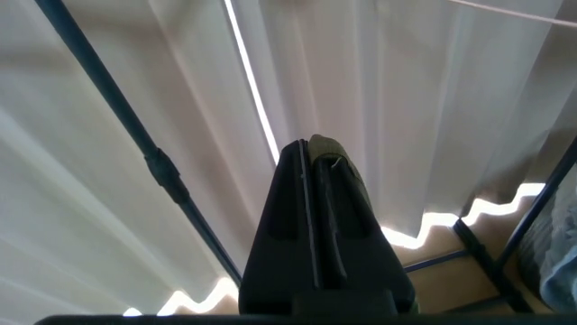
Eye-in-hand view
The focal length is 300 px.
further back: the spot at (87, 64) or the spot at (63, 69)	the spot at (63, 69)
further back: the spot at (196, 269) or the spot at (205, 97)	the spot at (196, 269)
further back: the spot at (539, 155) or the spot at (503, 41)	the spot at (539, 155)
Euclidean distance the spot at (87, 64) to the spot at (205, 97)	29.0 cm
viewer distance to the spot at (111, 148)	58.2 cm
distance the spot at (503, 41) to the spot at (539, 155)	51.4 cm
